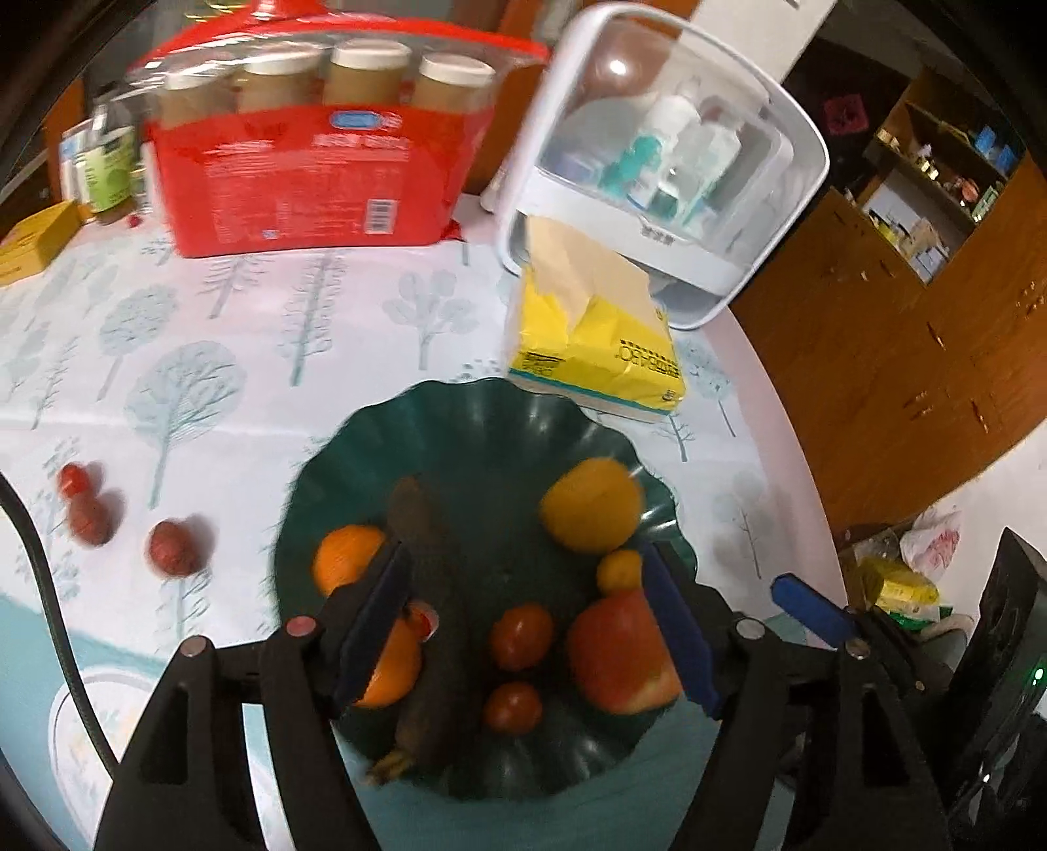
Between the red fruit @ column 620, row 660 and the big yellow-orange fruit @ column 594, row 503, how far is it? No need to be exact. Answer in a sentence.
distance from the big yellow-orange fruit @ column 594, row 503 to the red fruit @ column 620, row 660 is roughly 8 centimeters
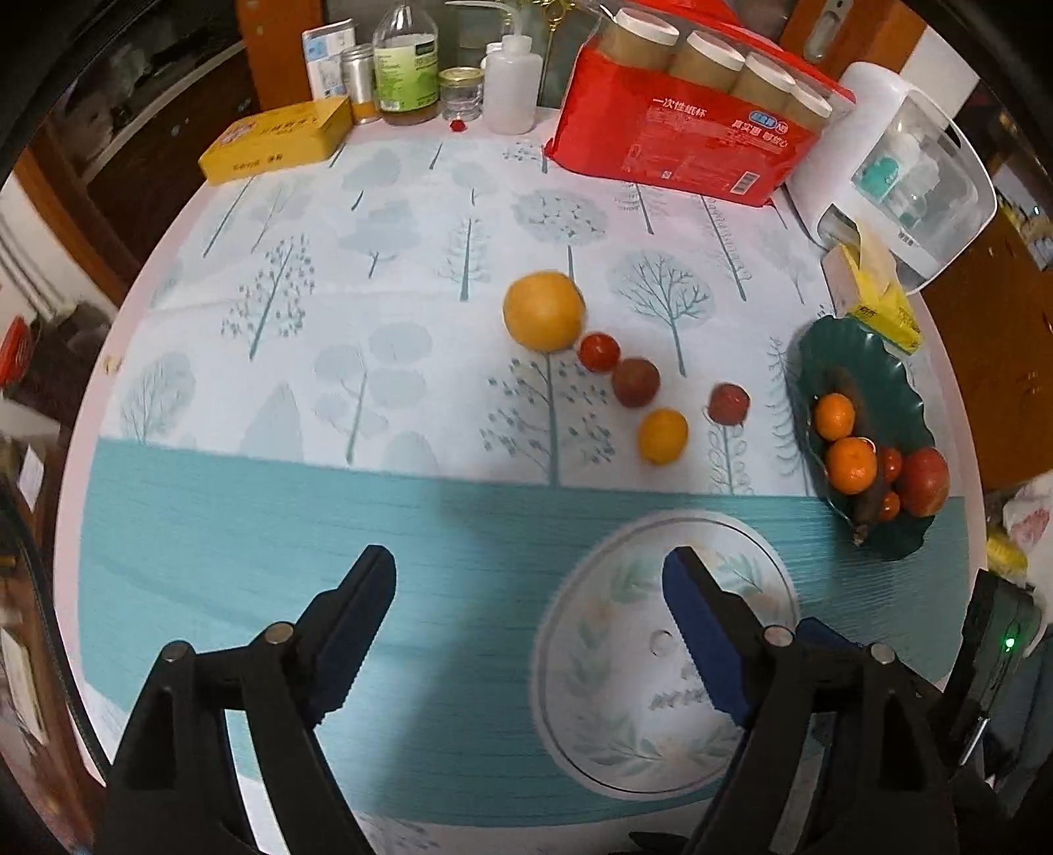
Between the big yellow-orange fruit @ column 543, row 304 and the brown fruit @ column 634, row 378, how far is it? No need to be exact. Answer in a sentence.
distance from the brown fruit @ column 634, row 378 to the big yellow-orange fruit @ column 543, row 304 is roughly 7 centimeters
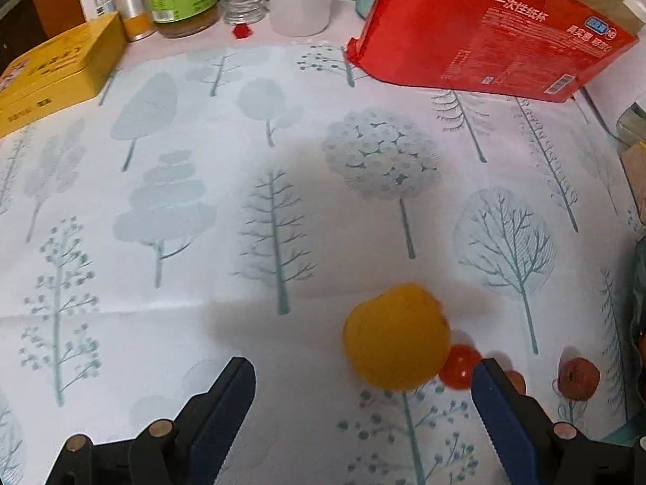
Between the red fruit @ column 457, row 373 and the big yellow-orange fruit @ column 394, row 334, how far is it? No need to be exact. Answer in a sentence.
distance from the big yellow-orange fruit @ column 394, row 334 to the red fruit @ column 457, row 373 is roughly 5 centimeters
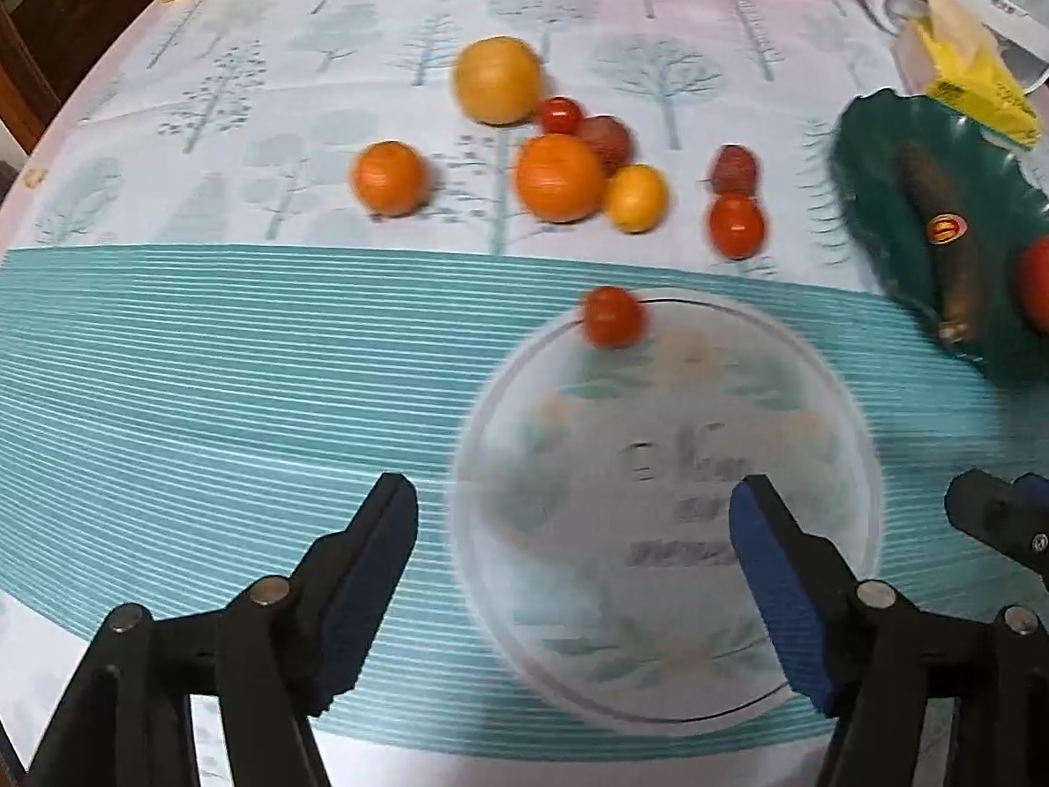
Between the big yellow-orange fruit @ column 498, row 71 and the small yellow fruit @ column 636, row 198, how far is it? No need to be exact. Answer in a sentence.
distance from the small yellow fruit @ column 636, row 198 to the big yellow-orange fruit @ column 498, row 71 is roughly 11 centimeters
